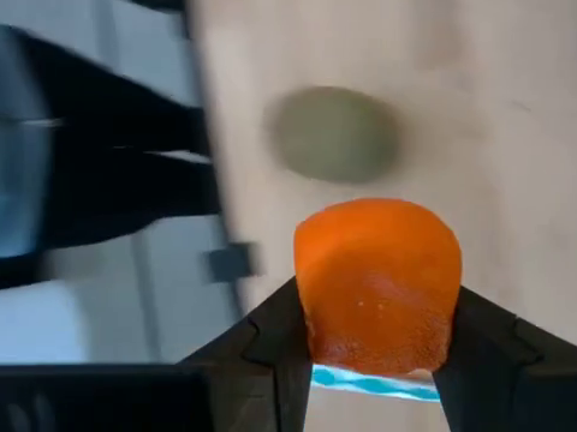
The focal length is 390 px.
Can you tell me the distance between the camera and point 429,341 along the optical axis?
77 millimetres

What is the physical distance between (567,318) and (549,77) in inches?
4.11

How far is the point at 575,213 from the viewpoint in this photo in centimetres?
15.1

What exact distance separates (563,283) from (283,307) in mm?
143

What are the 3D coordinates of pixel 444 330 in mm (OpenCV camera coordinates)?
(33, 24, 78)

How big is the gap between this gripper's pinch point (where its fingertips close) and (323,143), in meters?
0.10

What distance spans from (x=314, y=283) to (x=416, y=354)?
1.02 inches

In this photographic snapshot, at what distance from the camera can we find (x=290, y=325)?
0.234 feet

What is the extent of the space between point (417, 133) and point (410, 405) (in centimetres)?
15.0

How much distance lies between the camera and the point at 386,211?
81mm

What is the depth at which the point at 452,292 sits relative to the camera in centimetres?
7.4

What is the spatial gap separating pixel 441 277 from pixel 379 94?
0.16 metres

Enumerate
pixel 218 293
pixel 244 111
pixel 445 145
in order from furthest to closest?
1. pixel 218 293
2. pixel 244 111
3. pixel 445 145

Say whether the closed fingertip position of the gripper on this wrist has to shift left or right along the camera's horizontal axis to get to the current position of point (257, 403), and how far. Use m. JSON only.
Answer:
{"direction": "left", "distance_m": 0.025}

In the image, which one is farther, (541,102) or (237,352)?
(541,102)

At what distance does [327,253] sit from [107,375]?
0.05 metres

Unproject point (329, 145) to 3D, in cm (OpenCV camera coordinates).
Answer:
(2.0, -3.3, 18.4)

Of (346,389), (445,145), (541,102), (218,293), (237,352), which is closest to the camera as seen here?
(237,352)

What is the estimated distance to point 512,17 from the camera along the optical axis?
161mm

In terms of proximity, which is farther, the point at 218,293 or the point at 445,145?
the point at 218,293

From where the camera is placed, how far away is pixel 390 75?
203mm

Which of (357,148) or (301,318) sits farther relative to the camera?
(357,148)

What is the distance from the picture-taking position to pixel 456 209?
18.5 cm

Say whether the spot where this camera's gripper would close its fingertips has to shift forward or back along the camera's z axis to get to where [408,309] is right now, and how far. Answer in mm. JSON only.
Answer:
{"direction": "back", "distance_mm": 32}

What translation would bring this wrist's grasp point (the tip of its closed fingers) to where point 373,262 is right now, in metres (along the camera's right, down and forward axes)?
(-0.005, -0.010, -0.032)

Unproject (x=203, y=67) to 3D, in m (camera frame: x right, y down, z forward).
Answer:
(-0.064, -0.114, 0.307)

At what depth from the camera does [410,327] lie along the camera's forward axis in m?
0.08
